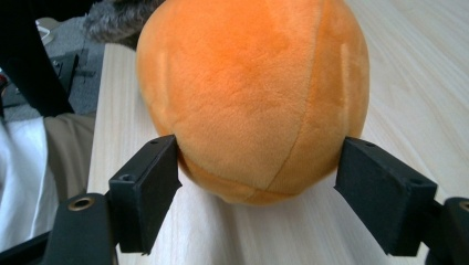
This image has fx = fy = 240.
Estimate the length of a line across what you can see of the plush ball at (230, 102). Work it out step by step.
True size ≈ 8.5 cm
Edges: (146, 102), (367, 102)
Size in the image = 367 − 146 = 221 px
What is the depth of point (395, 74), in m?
0.21
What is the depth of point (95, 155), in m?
0.18
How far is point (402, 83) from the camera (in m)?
0.20
